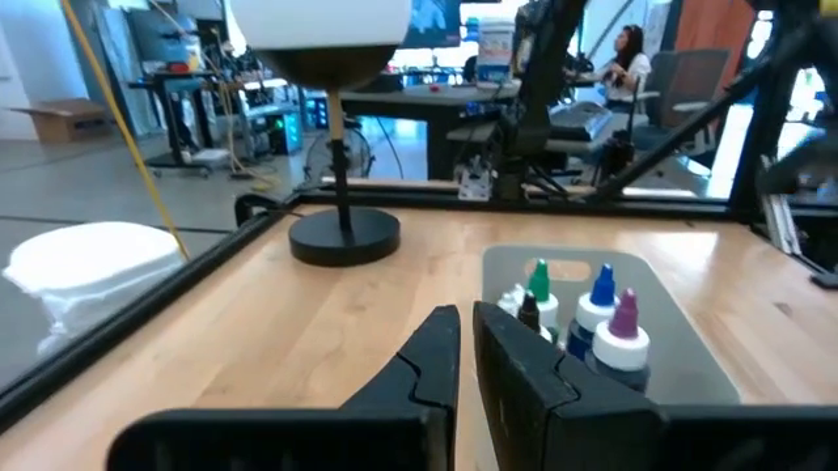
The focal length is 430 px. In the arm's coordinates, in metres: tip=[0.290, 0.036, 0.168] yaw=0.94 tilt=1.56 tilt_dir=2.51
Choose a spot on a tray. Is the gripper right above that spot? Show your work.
Tray: at (690, 381)
Going straight down, the gripper lands: below the picture
Gap right in the picture ≈ 0.158 m
Gap up in the picture ≈ 0.124 m
Picture right, in the arm's axes = (cos(yaw), sin(yaw)) = (cos(0.94), sin(0.94)) = (0.590, 0.808)
Picture up, in the arm's axes = (-sin(yaw), cos(yaw)) = (-0.808, 0.590)
Move = gap right × picture right + gap up × picture up = 0.158 × (0.590, 0.808) + 0.124 × (-0.808, 0.590) = (-0.007, 0.201) m
Goal = tip + move = (0.290, 0.036) + (-0.007, 0.201) = (0.283, 0.237) m
Distance to move = √((-0.007)² + 0.201²) = 0.201 m
Lined up (within 0.02 m)? 0.201 ≥ 0.02, so no
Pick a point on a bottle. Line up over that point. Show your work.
Bottle: at (618, 353)
Going straight down, the gripper lands: below the picture
Gap right in the picture ≈ 0.097 m
Gap up in the picture ≈ 0.101 m
Picture right, in the arm's axes = (cos(yaw), sin(yaw)) = (cos(0.94), sin(0.94)) = (0.590, 0.808)
Picture up, in the arm's axes = (-sin(yaw), cos(yaw)) = (-0.808, 0.590)
Move = gap right × picture right + gap up × picture up = 0.097 × (0.590, 0.808) + 0.101 × (-0.808, 0.590) = (-0.024, 0.138) m
Goal = tip + move = (0.290, 0.036) + (-0.024, 0.138) = (0.266, 0.174) m
Distance to move = √((-0.024)² + 0.138²) = 0.140 m
Already lined up (within 0.02 m)? 0.140 ≥ 0.02, so no
